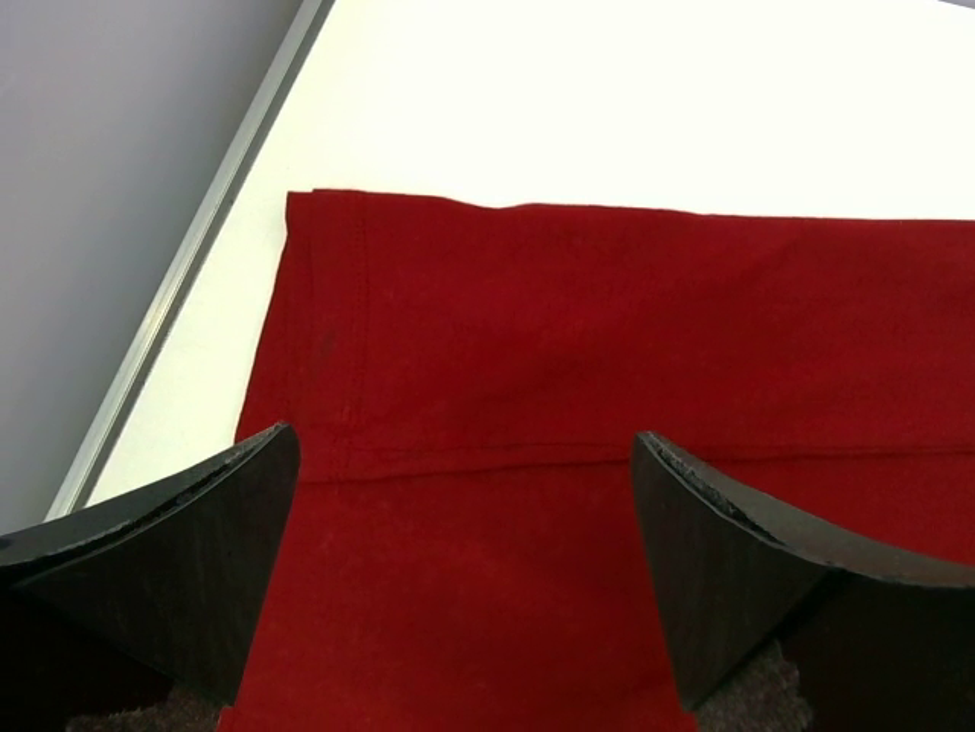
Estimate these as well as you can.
Q1. Give the distance from the end effector fingertips to the red cloth seen at <465, 362>.
[1] 11.1 cm [2] 1.1 cm [3] 5.2 cm [4] 2.4 cm
A1. 1

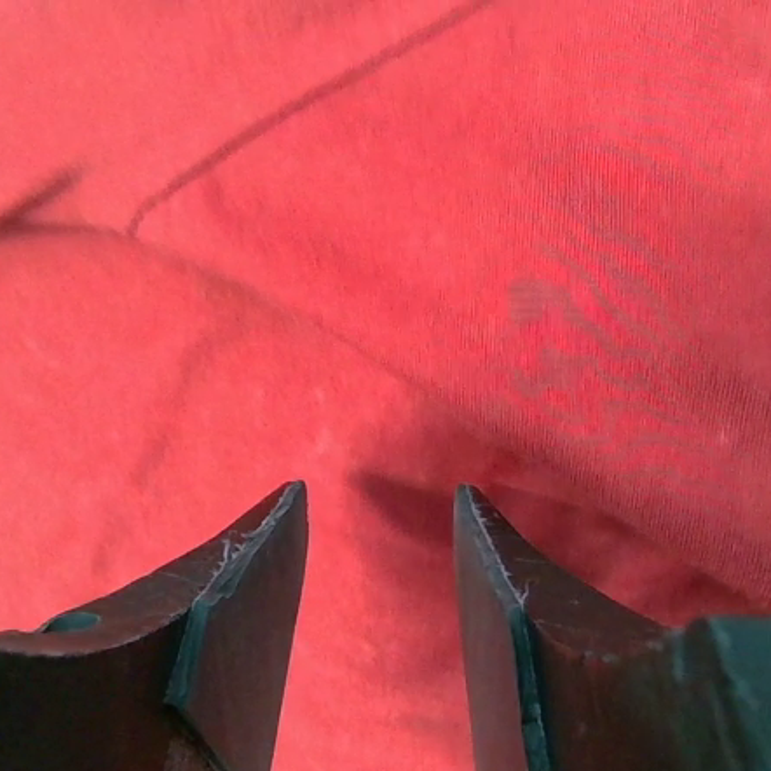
Q2. Give the distance from the end effector fingertips to the red fabric seen at <600, 262>.
[1] 2.6 cm [2] 10.6 cm [3] 6.7 cm [4] 4.2 cm
A2. 3

